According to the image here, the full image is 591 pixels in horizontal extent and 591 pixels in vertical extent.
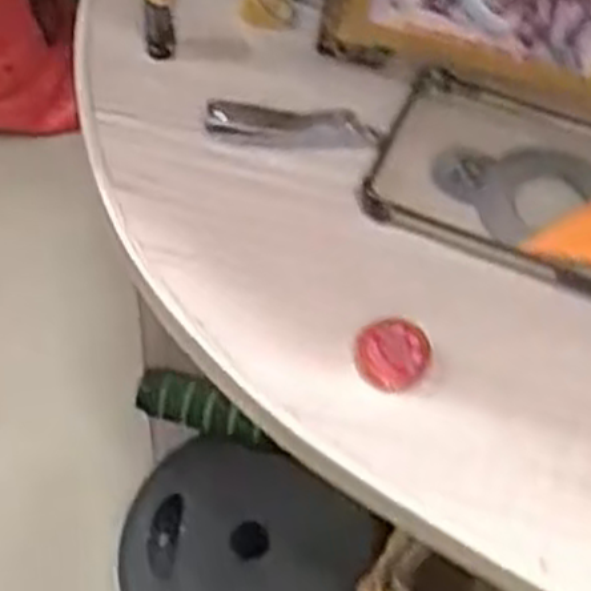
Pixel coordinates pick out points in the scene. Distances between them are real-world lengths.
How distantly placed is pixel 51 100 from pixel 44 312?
402 mm

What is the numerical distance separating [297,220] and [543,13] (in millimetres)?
134

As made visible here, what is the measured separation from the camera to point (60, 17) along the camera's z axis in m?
1.383

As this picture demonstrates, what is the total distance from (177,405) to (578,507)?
57.9 centimetres

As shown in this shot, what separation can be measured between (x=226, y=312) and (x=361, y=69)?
0.438 ft

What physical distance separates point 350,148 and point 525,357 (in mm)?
114

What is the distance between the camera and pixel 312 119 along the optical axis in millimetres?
449

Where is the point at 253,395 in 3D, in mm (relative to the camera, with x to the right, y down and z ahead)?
(-15, 35, 383)

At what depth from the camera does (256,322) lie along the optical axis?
403mm

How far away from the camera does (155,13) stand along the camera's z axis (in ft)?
1.422

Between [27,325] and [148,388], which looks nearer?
[148,388]

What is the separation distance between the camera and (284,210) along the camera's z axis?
43.0 centimetres

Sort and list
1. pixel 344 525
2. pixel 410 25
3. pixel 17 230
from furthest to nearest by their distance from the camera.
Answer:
pixel 17 230
pixel 344 525
pixel 410 25

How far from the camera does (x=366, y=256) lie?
0.416m

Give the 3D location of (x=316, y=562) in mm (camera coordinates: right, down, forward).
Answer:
(16, 209, 869)

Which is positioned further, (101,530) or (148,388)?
(101,530)

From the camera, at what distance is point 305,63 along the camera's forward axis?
1.535 feet

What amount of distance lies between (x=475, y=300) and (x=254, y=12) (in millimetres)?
177

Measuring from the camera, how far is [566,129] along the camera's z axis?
0.446 metres

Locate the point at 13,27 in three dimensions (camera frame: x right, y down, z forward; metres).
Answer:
(-0.366, -0.348, 1.334)

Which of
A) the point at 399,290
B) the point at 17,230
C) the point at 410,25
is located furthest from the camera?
the point at 17,230

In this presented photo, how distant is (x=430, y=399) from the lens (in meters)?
0.386

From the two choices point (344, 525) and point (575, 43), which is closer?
point (575, 43)
